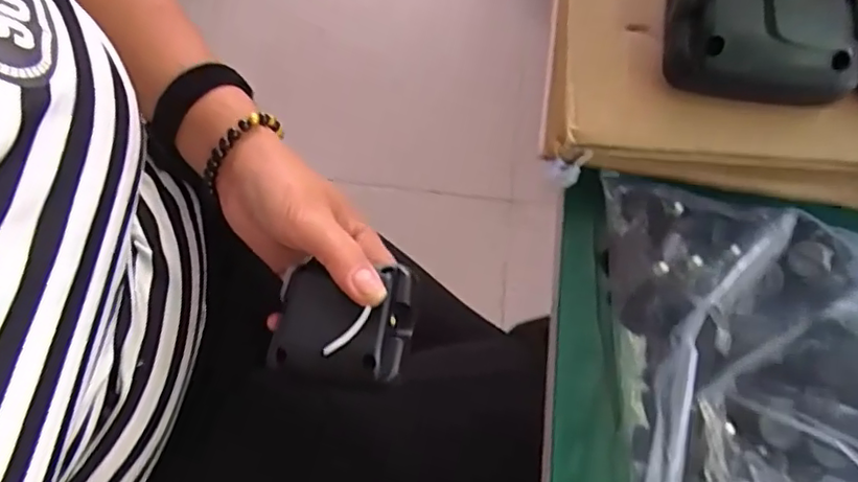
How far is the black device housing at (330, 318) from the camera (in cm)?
31.5
